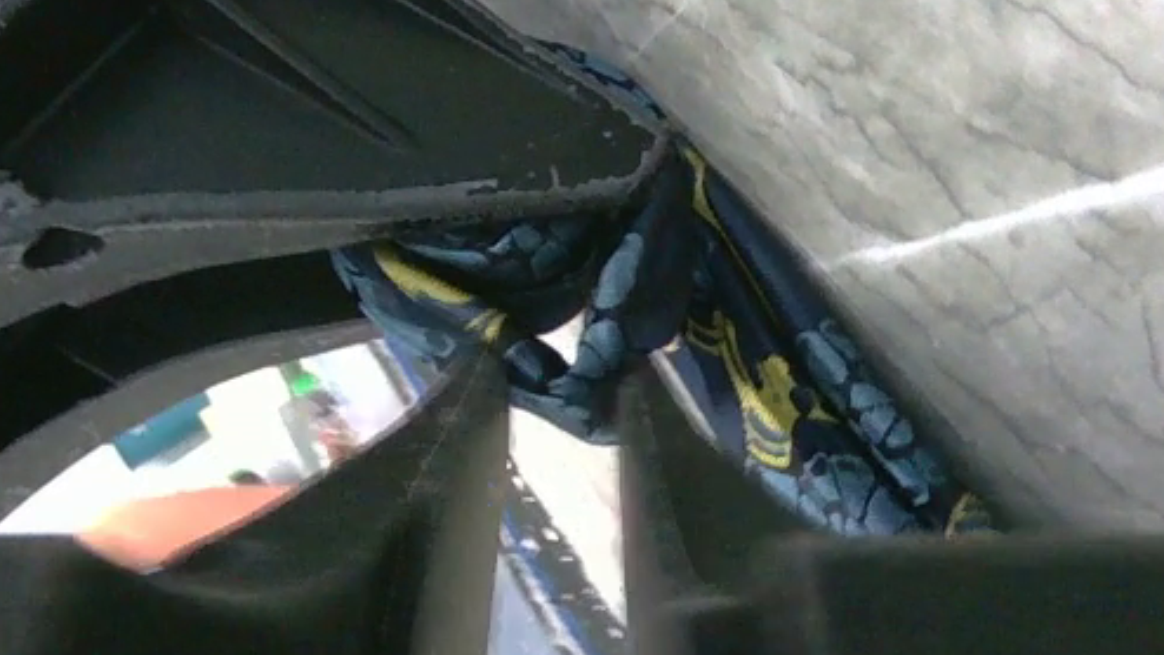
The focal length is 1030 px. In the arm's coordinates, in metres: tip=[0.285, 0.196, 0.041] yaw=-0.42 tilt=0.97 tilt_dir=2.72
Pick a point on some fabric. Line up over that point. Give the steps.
Fabric: pixel (682, 279)
Where the gripper would land: (561, 366)
Gap right in the image: about 0.002 m
Gap up in the image: about 0.008 m
Image right, in the arm's axes = (cos(yaw), sin(yaw)) = (cos(-0.42), sin(-0.42)) = (0.913, -0.408)
Image up, in the arm's axes = (-sin(yaw), cos(yaw)) = (0.408, 0.913)
Move = gap right * image right + gap up * image up = 0.002 * (0.913, -0.408) + 0.008 * (0.408, 0.913) = (0.005, 0.006) m
Goal = tip + move = (0.285, 0.196) + (0.005, 0.006) = (0.290, 0.202) m
Length of the move = sqrt(0.005^2 + 0.006^2) = 0.008 m
Already lined up (within 0.02 m)? 0.008 < 0.02, so yes
